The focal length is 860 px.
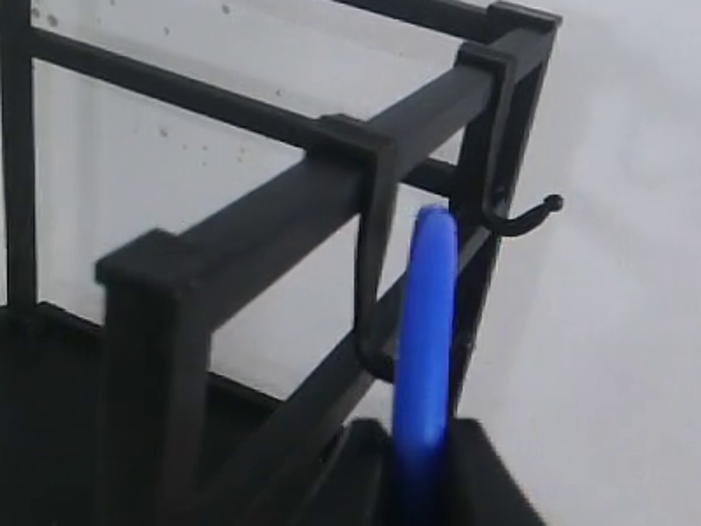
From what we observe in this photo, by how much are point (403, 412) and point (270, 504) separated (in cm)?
6.4

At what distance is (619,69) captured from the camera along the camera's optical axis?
0.32m

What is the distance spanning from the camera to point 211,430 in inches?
15.45

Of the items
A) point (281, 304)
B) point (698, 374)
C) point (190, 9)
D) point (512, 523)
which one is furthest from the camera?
point (281, 304)

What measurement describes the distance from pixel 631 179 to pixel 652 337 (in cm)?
7.0

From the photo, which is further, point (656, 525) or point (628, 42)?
point (656, 525)

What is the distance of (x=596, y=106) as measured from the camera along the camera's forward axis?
325 millimetres

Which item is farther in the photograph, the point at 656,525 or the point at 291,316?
the point at 291,316

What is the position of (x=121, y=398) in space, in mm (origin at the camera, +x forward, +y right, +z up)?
(113, -29, -17)

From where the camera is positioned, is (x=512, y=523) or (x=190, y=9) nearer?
(x=512, y=523)

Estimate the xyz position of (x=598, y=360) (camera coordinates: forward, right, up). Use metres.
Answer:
(0.368, 0.107, -0.042)

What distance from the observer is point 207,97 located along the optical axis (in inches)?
14.31

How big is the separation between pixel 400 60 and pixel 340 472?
274mm

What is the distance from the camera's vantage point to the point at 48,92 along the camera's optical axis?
1.415 ft

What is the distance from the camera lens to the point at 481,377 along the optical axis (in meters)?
0.40

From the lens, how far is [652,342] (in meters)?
0.35

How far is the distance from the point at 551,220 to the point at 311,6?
0.435 feet

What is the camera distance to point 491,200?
0.28m

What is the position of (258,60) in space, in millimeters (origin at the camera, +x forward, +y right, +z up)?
(379, -40, 88)

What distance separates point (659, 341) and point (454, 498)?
0.28 metres

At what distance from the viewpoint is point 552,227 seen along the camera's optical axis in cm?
35.2

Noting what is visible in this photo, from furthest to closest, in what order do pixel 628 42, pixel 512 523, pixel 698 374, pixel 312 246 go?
pixel 698 374
pixel 628 42
pixel 312 246
pixel 512 523

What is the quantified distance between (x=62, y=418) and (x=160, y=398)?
0.30 metres
